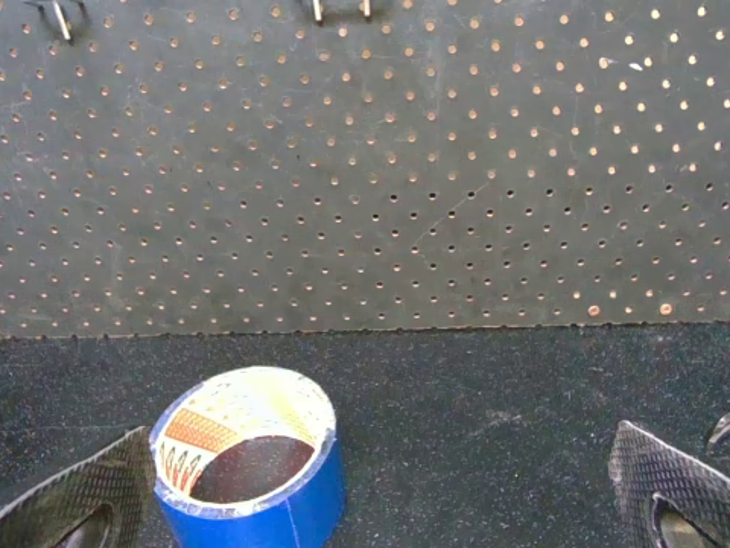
Next: the blue tape roll at (251, 455) or point (276, 229), which is closer to the camera?
A: the blue tape roll at (251, 455)
B: point (276, 229)
Answer: A
Tell which is farther away: point (171, 121) or point (516, 497).
A: point (516, 497)
B: point (171, 121)
Answer: B
Point (128, 288) — depth?
A: 0.383m
B: 0.603m
Answer: A
the depth at point (206, 390)?
A: 0.529m
B: 0.264m
C: 1.059m
D: 2.118m
Answer: B
what depth is point (393, 242) at
A: 0.344m
B: 0.167m
Answer: A
Checking: how far is point (599, 31) from my camera right now?
A: 0.274m
B: 0.177m
Answer: A
Tell me the distance between point (206, 390) and point (128, 288).
A: 0.632m
B: 0.318m
C: 0.160m
Answer: C
How far is point (599, 31) located from point (276, 229)?
A: 0.465m
B: 0.232m
Answer: B
